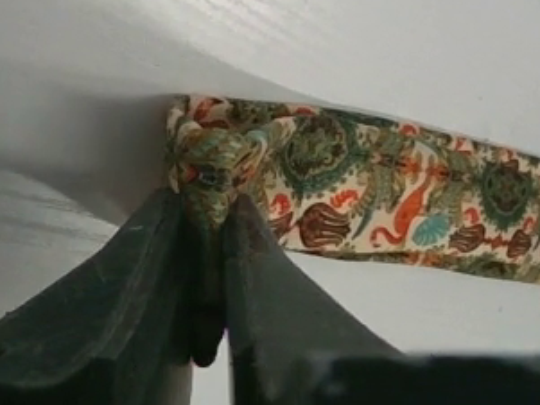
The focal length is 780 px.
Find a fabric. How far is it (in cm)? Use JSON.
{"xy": [372, 189], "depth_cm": 21.4}
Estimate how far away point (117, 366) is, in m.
0.075
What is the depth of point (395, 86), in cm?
22.1
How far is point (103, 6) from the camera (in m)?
0.151
